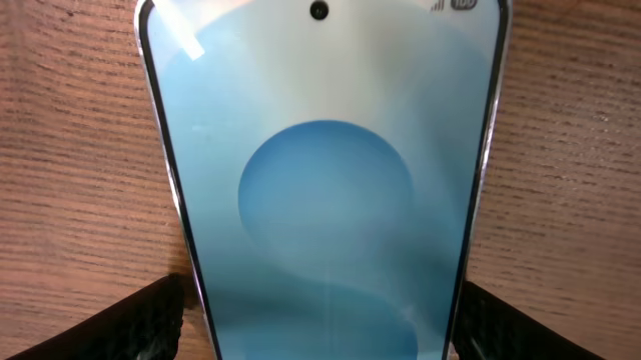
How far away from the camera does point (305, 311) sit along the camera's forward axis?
8.9 cm

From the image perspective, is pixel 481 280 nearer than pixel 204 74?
No

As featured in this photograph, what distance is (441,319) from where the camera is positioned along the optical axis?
93mm

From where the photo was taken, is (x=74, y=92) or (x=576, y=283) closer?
(x=74, y=92)

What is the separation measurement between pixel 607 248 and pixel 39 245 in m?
0.162

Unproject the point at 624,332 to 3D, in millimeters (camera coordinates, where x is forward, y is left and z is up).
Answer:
(103, -97, -49)

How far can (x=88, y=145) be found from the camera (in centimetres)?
8.0

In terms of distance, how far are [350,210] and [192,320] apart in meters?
0.065

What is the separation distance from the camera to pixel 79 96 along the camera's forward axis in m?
0.076

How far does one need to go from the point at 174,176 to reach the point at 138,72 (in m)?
0.025

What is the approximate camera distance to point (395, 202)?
0.256 ft

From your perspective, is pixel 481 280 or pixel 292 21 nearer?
pixel 292 21

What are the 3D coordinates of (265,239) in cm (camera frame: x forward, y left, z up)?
(8.1, 1.4, -1.5)

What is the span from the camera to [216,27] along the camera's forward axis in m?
0.065

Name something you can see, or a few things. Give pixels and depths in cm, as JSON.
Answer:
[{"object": "phone", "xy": [326, 190], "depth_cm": 7.6}]

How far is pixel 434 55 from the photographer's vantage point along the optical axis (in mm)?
67

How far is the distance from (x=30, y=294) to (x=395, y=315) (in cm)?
11.0

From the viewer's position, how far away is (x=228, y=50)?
6.6 centimetres
